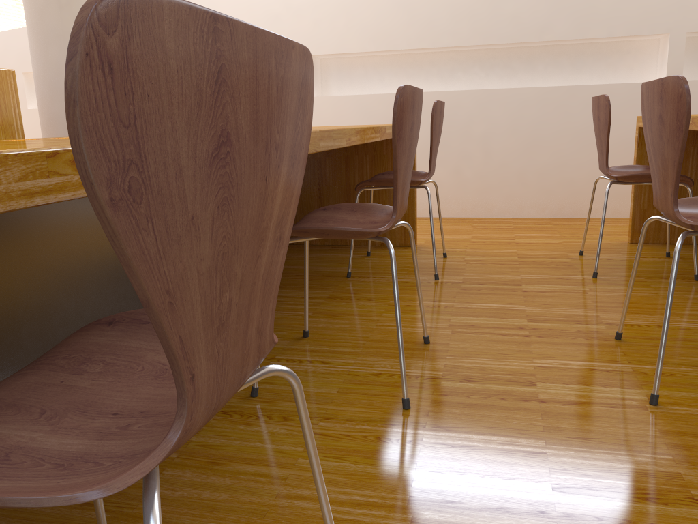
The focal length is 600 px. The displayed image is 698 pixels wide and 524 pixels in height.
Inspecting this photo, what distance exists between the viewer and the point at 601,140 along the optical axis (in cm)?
237

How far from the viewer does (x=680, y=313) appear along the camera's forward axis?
6.26ft

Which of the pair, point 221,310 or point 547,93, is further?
point 547,93

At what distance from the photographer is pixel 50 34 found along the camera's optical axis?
2.22 m

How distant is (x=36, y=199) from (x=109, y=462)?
23cm

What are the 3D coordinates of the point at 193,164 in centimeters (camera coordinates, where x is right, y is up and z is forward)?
(-10, 6, 38)

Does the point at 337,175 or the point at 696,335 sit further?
the point at 337,175

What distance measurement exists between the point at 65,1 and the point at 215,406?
2.20 meters

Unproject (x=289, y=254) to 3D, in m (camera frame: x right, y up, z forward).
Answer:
(-0.29, 0.04, 2.97)

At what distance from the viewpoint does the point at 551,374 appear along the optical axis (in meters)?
1.49

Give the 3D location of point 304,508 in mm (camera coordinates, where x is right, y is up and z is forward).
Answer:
(-74, -408, 1001)

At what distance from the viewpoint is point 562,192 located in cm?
373

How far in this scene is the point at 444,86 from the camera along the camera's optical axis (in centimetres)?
396

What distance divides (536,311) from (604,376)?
0.52 metres

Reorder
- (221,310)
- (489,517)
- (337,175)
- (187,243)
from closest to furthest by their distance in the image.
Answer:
(187,243)
(221,310)
(489,517)
(337,175)

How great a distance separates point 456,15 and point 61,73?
2.35m

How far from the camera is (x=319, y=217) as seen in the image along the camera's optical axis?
1.62 meters

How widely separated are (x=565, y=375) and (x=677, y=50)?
2768mm

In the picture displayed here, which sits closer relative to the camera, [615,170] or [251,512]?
[251,512]

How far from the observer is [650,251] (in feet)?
9.11

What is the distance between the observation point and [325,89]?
4144 mm

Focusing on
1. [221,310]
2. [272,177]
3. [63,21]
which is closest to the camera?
[221,310]

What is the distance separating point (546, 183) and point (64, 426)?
359 centimetres
